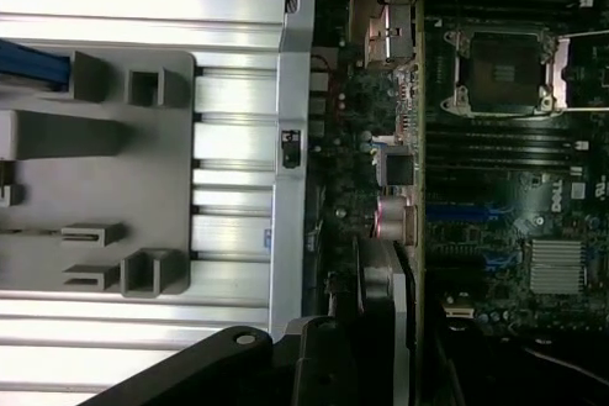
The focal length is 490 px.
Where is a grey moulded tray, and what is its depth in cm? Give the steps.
Pixel: (88, 211)
Endpoints: (73, 290), (80, 48)
Size in pixels = sqrt((80 - 73)**2 + (290 - 48)**2) = 242 px
Actual size ~ 19.4 cm
Distance from the camera = focal length * actual size / size in pixels = 490 * 19.4 / 242 = 39.3 cm
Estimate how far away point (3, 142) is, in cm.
27.0
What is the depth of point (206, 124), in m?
0.417
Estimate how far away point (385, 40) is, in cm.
13.4
